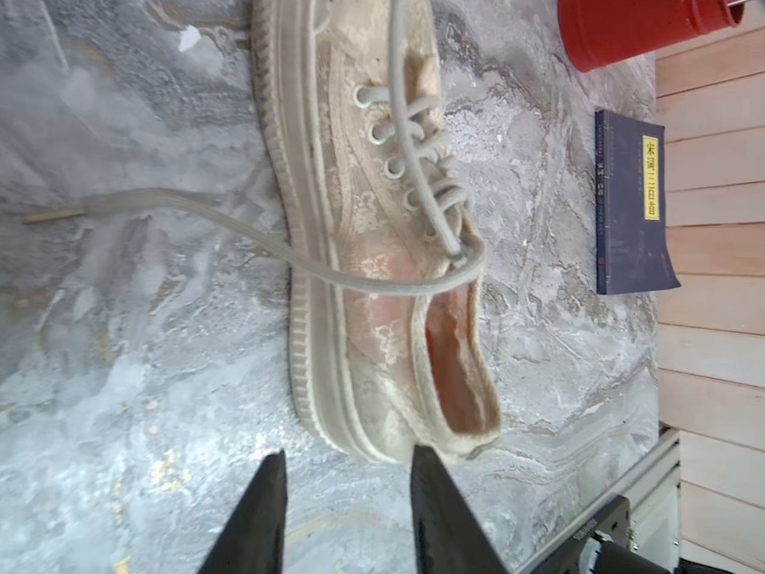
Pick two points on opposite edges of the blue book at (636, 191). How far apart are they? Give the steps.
Physical span ~ 17.9 cm
Edge pixels: (636, 119), (638, 291)
Span in the image = sqrt((638 - 636)**2 + (291 - 119)**2) = 172 px
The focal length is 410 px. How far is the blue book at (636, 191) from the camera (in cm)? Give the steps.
Depth = focal length * physical span / span in the image = 410 * 17.9 / 172 = 42.7 cm
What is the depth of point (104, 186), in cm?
15.7
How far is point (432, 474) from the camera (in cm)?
8.2
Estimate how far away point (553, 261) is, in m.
0.367
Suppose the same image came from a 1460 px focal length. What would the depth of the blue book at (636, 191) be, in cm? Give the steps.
Depth = focal length * physical span / span in the image = 1460 * 17.9 / 172 = 151.9 cm
